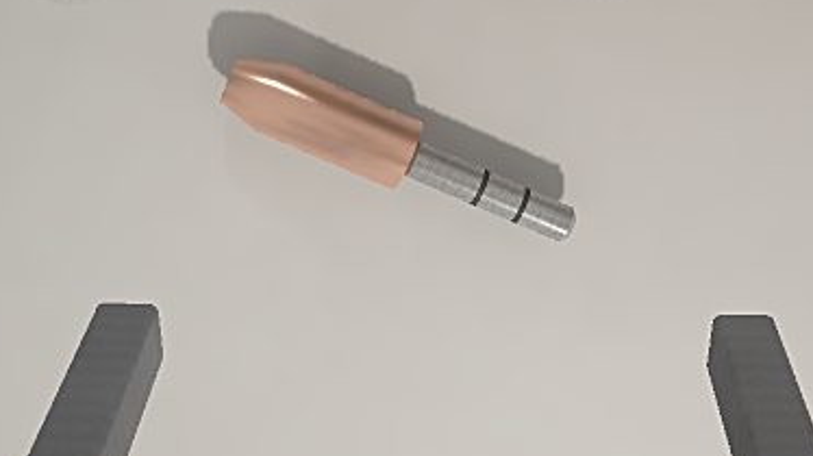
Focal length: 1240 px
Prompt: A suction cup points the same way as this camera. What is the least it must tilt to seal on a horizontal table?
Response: 17 degrees

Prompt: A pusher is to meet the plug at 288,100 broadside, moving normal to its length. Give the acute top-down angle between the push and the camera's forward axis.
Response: 24 degrees

